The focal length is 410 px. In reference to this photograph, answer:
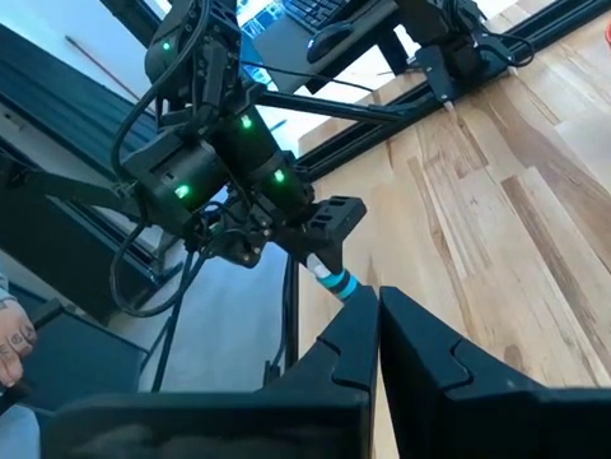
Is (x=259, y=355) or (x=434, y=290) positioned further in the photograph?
(x=259, y=355)

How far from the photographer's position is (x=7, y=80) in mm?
2465

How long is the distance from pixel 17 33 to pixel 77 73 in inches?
14.39

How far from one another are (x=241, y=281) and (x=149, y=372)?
68.5 centimetres

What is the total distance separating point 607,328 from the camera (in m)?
0.326

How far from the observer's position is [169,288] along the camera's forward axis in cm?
275.8

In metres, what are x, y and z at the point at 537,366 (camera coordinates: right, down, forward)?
(0.205, 0.121, 0.344)

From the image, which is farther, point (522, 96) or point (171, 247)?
point (171, 247)

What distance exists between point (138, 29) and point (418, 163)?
437 millimetres

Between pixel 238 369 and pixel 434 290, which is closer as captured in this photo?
pixel 434 290

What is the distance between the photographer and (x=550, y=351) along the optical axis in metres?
0.344

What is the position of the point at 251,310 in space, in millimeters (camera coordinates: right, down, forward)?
(-257, 395, 2049)

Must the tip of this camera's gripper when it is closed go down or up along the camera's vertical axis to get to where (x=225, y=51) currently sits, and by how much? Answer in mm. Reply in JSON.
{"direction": "up", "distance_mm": 163}

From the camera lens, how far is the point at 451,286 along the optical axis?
45.0 centimetres

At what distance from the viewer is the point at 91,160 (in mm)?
2627

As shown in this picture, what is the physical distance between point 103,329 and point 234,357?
0.880m

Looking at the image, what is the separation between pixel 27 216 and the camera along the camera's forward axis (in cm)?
254.6

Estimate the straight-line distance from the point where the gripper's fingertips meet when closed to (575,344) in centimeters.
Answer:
32.1

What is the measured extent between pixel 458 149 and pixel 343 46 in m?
0.469

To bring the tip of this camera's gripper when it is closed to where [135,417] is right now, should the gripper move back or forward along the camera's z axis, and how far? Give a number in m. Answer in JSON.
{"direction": "back", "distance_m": 0.072}

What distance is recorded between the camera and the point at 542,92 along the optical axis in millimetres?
539

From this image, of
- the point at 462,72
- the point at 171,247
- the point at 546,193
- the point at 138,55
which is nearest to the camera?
the point at 546,193

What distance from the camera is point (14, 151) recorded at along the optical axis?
2488mm

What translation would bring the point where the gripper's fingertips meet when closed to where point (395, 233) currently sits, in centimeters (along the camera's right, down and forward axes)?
(10.3, -1.2, 44.7)

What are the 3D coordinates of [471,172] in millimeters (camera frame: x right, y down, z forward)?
(223, -76, 534)

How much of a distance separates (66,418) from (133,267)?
2991mm

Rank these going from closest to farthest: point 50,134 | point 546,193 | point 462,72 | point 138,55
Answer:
1. point 546,193
2. point 462,72
3. point 50,134
4. point 138,55
